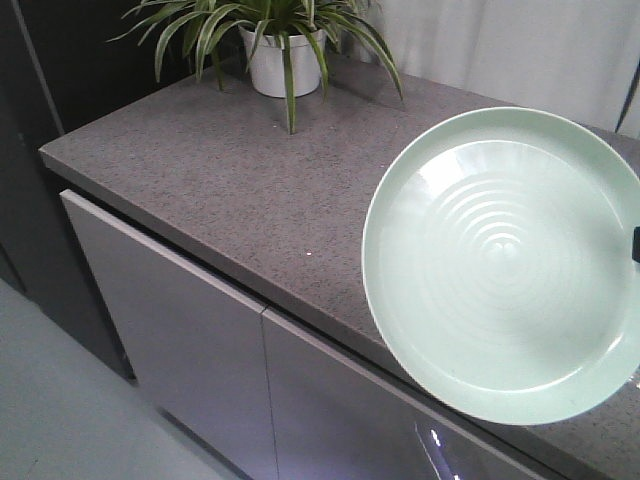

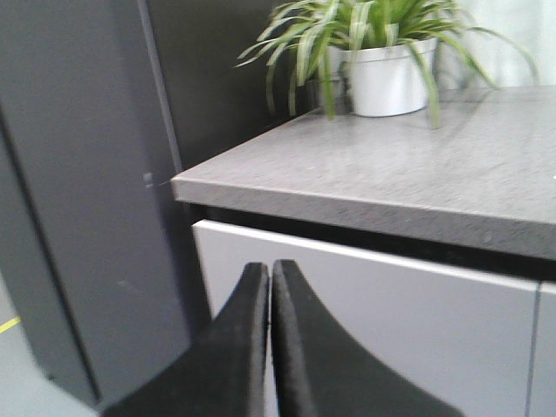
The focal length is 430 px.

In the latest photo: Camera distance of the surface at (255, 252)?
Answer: About 63.1 centimetres.
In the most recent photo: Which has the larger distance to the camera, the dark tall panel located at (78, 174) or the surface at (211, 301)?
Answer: The dark tall panel located at (78, 174).
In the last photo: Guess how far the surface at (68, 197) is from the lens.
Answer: About 91.0 centimetres.
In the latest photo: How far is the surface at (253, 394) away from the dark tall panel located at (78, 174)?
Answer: About 88.8 centimetres.
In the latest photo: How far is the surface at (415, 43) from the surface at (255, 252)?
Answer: About 45.9 centimetres.
